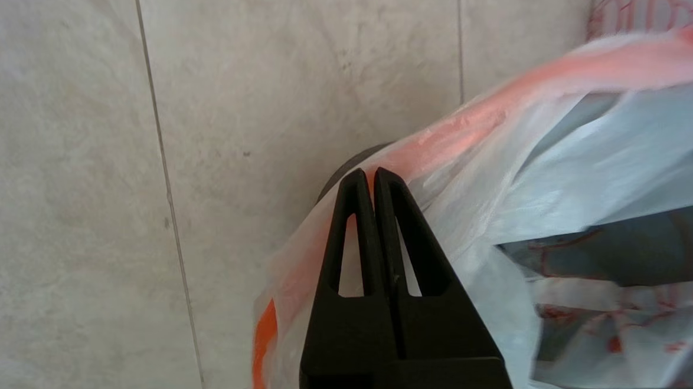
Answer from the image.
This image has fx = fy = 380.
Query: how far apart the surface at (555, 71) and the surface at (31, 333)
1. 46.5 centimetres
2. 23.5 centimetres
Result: 1. 46.5 centimetres
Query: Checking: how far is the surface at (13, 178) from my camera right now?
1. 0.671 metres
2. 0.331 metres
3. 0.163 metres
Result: 2. 0.331 metres
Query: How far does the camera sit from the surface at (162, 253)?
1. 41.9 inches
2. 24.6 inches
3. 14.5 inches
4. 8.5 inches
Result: 3. 14.5 inches
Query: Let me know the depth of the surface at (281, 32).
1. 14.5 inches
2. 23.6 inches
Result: 1. 14.5 inches
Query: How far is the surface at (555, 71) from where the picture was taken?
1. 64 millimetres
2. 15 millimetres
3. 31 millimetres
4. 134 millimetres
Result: 4. 134 millimetres
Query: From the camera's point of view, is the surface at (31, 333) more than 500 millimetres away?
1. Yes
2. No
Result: 2. No
